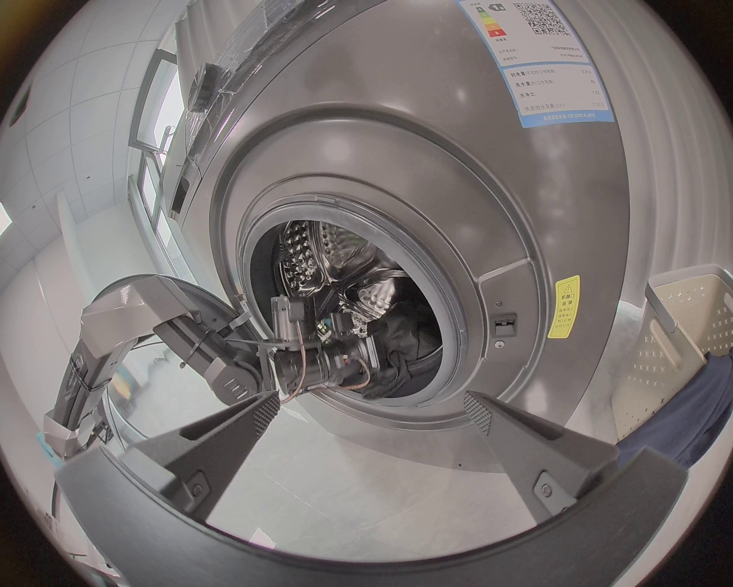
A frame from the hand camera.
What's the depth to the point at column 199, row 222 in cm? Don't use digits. twenty-five centimetres
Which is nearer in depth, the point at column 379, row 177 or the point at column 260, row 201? the point at column 379, row 177
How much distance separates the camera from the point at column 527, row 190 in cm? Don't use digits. nine centimetres
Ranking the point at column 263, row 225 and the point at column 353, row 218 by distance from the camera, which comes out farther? the point at column 263, row 225
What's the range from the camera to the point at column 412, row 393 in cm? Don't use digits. twenty-five centimetres
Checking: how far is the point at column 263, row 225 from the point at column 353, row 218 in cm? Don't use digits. eleven centimetres
